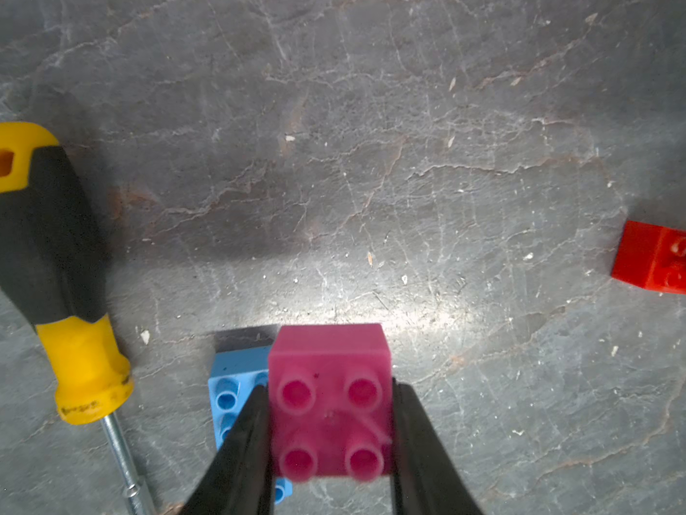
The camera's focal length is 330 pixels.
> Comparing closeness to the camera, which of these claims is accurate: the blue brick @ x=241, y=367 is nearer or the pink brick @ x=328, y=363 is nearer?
The pink brick is nearer.
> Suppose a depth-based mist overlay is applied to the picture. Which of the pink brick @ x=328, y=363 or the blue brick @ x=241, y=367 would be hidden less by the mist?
The pink brick.
